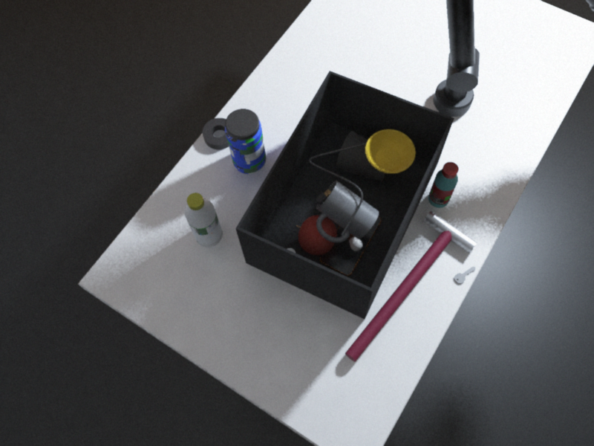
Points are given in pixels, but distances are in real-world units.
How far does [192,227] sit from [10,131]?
1.28 metres

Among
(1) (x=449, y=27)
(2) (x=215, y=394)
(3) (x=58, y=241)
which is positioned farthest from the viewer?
(3) (x=58, y=241)

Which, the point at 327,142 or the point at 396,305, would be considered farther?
the point at 327,142

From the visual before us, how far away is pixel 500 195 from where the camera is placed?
4.100ft

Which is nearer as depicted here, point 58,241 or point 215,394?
point 215,394

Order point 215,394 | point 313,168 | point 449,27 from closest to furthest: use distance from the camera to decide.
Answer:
1. point 449,27
2. point 313,168
3. point 215,394

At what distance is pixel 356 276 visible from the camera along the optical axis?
1.18 metres

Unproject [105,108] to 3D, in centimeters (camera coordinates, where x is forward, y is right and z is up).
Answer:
(211.5, -67.5, 40.1)

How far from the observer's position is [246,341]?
1.14 metres

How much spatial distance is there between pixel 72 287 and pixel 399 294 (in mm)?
1128

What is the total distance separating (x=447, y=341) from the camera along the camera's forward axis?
5.703 feet

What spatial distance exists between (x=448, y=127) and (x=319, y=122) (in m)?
0.27

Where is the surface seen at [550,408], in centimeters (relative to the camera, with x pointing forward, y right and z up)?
(165.3, 69.7, -50.9)

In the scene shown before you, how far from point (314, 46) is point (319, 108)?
0.28 m

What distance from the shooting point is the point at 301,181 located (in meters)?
1.27

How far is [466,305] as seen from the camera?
5.843ft

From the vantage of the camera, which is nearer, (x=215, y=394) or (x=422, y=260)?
(x=422, y=260)

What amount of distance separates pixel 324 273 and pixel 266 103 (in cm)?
50.2

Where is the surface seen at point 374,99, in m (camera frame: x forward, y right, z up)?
(1.189, 0.153, 0.244)

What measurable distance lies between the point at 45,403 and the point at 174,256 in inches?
31.59

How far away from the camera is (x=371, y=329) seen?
1.11m

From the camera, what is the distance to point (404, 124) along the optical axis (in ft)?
3.98

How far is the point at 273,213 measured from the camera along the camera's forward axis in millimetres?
1224
